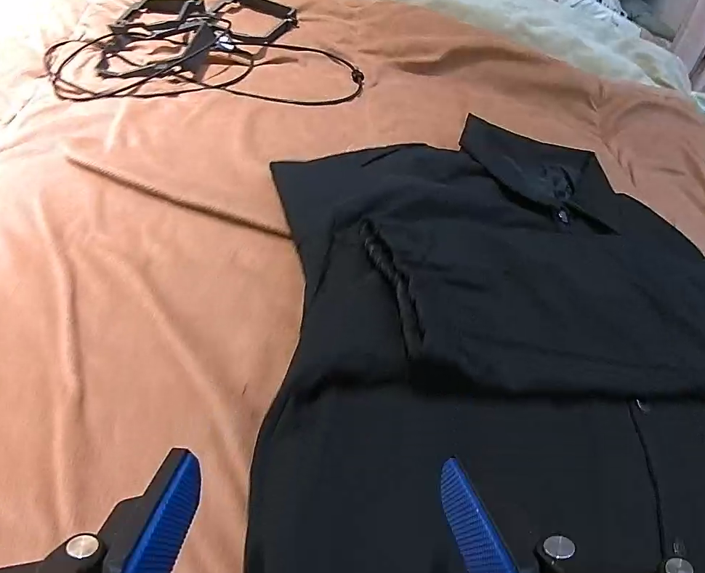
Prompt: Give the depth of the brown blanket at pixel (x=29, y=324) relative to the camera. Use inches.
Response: 8.3 in.

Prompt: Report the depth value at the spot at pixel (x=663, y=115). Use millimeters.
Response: 630 mm.

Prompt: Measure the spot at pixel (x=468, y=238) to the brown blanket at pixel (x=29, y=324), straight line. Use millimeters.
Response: 293 mm.

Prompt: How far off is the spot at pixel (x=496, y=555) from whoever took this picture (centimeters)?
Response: 7.0 cm.

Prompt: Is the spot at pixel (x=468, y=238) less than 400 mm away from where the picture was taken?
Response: Yes.

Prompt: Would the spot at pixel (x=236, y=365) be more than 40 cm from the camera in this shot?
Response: No.

